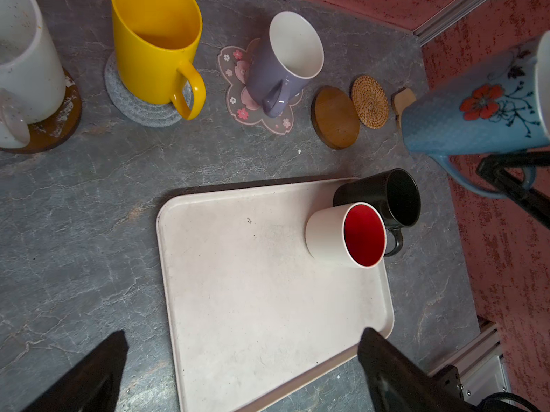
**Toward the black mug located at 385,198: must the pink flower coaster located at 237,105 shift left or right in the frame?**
Right.

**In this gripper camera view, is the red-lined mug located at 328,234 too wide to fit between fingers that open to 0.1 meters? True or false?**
False.

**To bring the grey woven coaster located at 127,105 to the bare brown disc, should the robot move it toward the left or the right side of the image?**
Right.

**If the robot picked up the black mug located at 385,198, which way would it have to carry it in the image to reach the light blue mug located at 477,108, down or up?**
Up.

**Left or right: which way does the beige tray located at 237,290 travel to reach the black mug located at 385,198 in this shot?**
Right.

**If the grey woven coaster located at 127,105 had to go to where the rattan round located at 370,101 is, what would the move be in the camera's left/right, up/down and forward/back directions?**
Right by 0.408 meters, up by 0.089 meters, forward by 0.201 meters.

